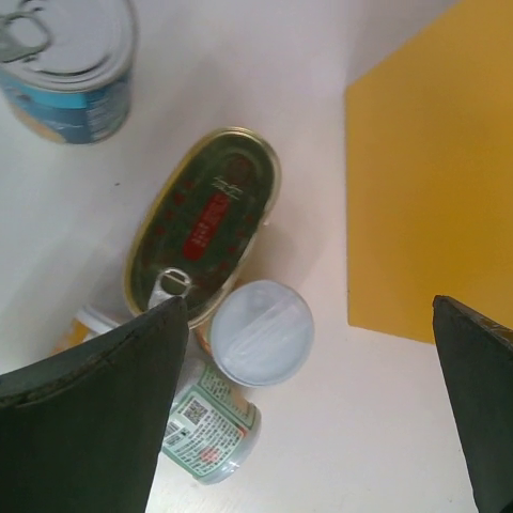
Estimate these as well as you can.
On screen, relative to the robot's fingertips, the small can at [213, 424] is lower.
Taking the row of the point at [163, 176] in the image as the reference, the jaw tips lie below it.
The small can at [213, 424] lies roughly 19.0 cm from the fingertips.
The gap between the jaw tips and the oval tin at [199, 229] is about 15.5 cm.
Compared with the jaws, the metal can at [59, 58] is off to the left.
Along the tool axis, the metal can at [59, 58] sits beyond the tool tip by 14.5 cm.
